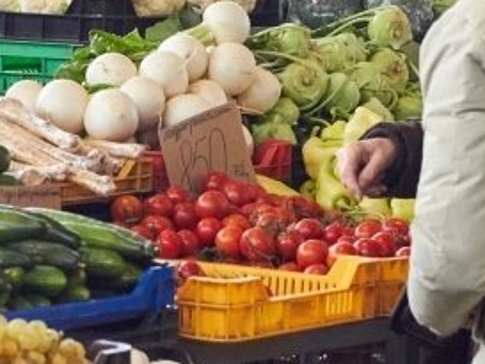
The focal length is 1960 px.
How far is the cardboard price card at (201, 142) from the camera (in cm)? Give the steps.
Endpoints: (163, 159), (248, 138)
Actual size ≈ 23.6 cm
Apparent size = √((248 - 163)² + (159 - 138)²) = 88 px
Depth = focal length · actual size / apparent size = 1960 · 23.6 / 88 = 525.6 cm
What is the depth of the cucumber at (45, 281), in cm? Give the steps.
Endpoints: (22, 281), (68, 281)
Actual size ≈ 8.7 cm
Apparent size = 68 - 22 = 46 px
Depth = focal length · actual size / apparent size = 1960 · 8.7 / 46 = 370.7 cm
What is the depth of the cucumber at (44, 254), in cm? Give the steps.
Endpoints: (8, 245), (79, 266)
Actual size ≈ 14.4 cm
Apparent size = √((79 - 8)² + (266 - 245)²) = 74 px
Depth = focal length · actual size / apparent size = 1960 · 14.4 / 74 = 381.4 cm
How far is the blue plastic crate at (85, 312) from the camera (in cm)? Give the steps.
Endpoints: (10, 318), (172, 266)
Actual size ≈ 33.0 cm
Apparent size = √((172 - 10)² + (318 - 266)²) = 170 px
Depth = focal length · actual size / apparent size = 1960 · 33.0 / 170 = 380.5 cm
